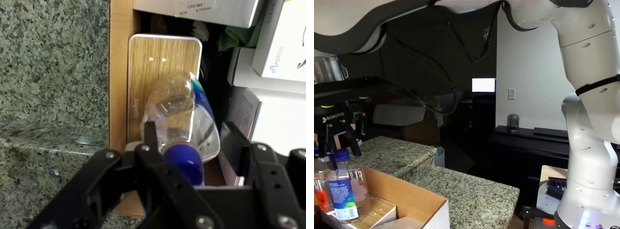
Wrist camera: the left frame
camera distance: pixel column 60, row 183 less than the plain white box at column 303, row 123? no
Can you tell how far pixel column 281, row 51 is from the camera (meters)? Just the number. 0.244
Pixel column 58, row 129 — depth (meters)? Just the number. 0.525
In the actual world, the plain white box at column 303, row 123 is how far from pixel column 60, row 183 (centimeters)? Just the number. 42.8
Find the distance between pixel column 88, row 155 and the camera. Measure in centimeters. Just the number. 43.7
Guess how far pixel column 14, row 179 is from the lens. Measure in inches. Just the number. 18.6
